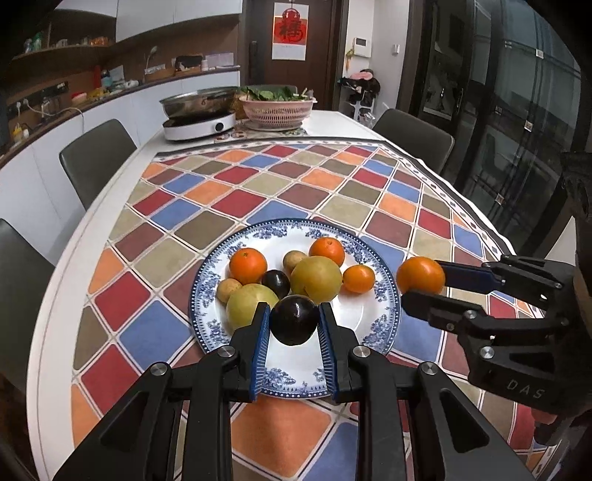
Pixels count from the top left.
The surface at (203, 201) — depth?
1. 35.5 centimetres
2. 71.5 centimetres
1. 35.5 centimetres
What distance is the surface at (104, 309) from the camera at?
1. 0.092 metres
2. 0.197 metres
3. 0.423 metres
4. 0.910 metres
2. 0.197 metres
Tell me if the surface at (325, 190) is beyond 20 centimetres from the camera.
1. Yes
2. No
1. Yes
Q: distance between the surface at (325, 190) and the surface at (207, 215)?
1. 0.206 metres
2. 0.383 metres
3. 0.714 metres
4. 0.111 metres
1. 0.206 metres
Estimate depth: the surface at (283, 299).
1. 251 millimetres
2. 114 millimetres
2. 114 millimetres
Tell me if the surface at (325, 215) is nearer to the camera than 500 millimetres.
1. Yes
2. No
1. Yes
